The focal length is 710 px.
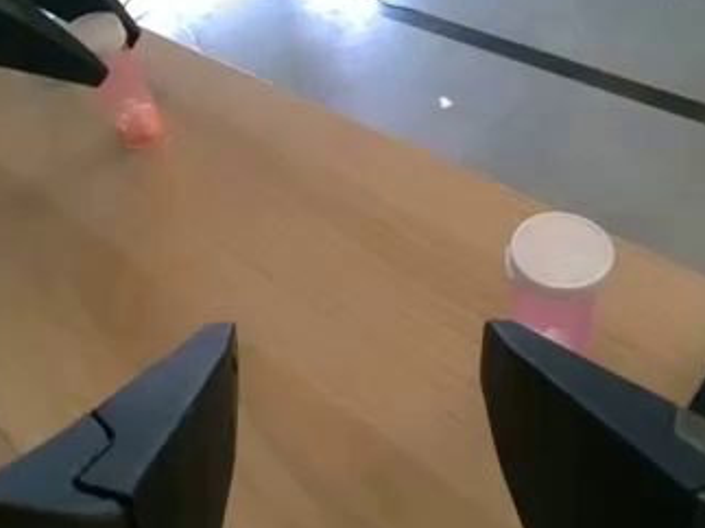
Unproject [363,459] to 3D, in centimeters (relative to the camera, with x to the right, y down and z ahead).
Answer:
(0.3, 6.1, 22.6)

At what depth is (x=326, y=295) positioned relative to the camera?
0.267m

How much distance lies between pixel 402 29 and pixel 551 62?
0.440 m

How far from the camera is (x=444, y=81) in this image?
188.0cm

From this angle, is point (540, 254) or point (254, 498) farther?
point (254, 498)

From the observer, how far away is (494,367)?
10.5cm

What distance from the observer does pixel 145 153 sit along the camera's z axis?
0.329 metres

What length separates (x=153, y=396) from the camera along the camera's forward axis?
78mm

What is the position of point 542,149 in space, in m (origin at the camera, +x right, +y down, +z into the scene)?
(0.443, -0.271, 1.689)

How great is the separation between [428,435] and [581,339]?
0.056 metres

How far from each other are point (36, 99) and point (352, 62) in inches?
66.60

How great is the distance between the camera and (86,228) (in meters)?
0.301

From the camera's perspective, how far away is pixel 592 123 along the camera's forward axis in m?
1.723

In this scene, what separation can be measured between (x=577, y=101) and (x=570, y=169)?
9.54 inches

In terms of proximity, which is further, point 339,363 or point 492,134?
point 492,134

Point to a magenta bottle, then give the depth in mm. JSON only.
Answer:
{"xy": [557, 278], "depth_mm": 187}

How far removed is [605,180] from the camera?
5.278 ft

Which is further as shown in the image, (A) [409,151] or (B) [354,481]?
(A) [409,151]
